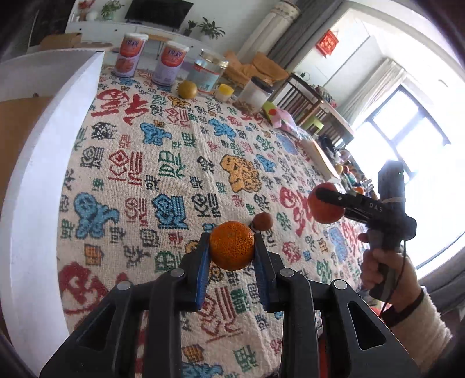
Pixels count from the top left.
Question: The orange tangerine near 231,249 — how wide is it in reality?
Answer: 0.029 m

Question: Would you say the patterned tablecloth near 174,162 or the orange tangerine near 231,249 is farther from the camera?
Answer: The patterned tablecloth

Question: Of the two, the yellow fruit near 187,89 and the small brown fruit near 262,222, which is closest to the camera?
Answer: The small brown fruit

